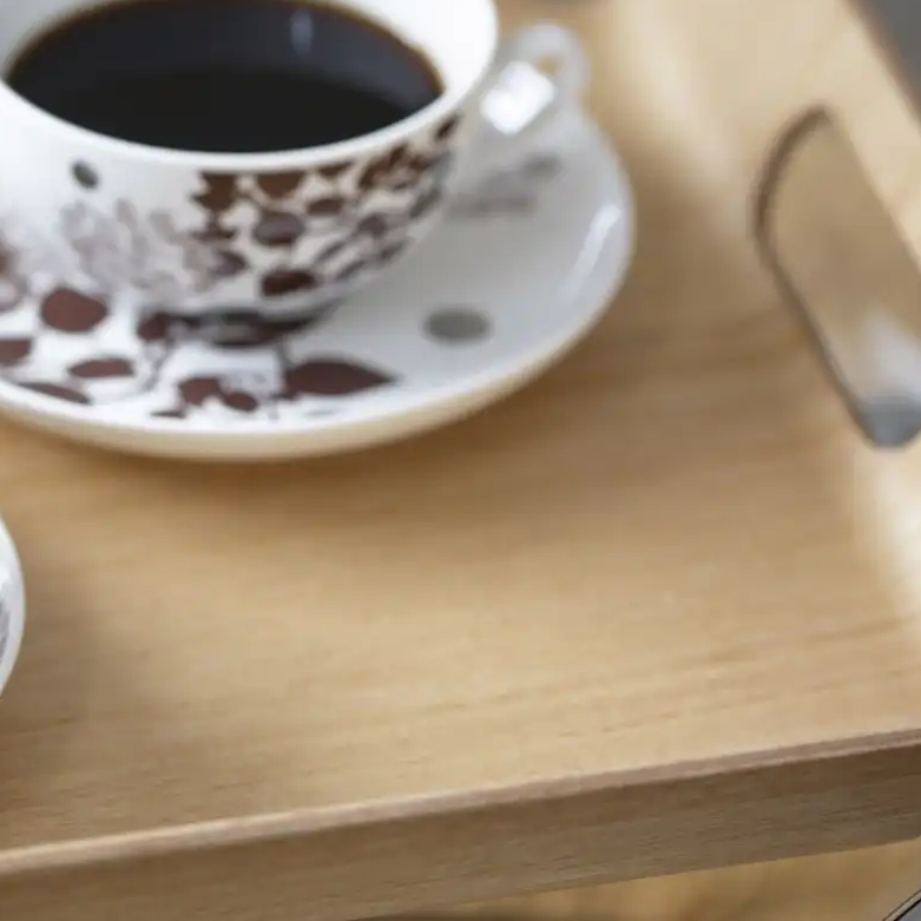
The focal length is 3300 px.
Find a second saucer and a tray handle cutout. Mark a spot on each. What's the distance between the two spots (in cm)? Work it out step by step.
Second saucer: at (216, 363), depth ≈ 65.5 cm
Tray handle cutout: at (854, 283), depth ≈ 69.7 cm
Difference across the image ≈ 13.8 cm
Depth difference = 69.7 - 65.5 = 4.2 cm
Straight-line distance = √(difference across the image² + depth difference²) = √(13.8² + 4.2²) = 14.4 cm
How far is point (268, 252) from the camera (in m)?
0.632
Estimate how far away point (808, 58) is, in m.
0.703
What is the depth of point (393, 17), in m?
0.683
